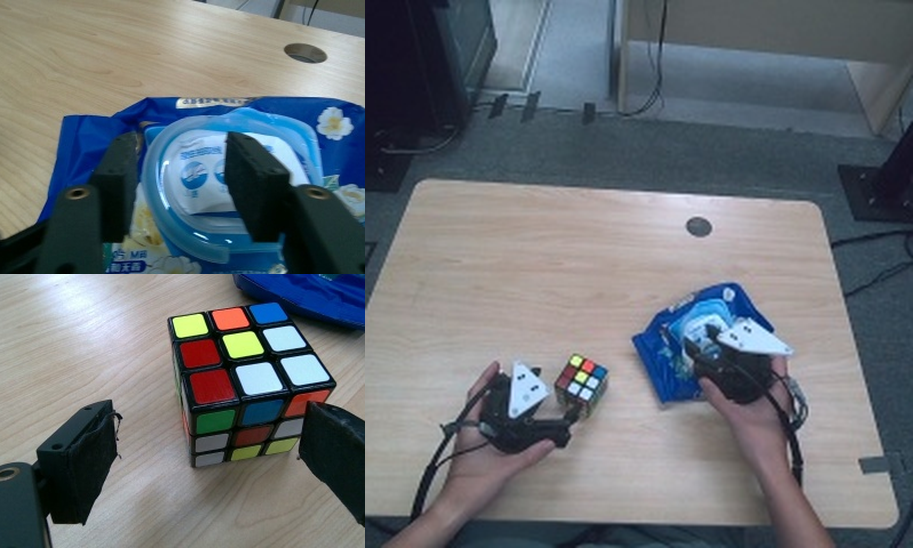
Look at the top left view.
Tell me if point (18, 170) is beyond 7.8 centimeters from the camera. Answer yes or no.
yes
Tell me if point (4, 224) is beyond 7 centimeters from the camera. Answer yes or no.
yes
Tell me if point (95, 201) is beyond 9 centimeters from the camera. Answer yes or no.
no
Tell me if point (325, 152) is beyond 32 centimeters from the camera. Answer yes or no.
no
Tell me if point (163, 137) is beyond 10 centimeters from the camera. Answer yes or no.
yes
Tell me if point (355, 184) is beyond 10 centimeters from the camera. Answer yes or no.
yes
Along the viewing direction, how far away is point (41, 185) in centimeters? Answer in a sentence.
From the viewpoint of this photo, point (41, 185) is 16.8 centimeters away.
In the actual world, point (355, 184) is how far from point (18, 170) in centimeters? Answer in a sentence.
A straight line from point (355, 184) to point (18, 170) would be 21.7 centimeters long.
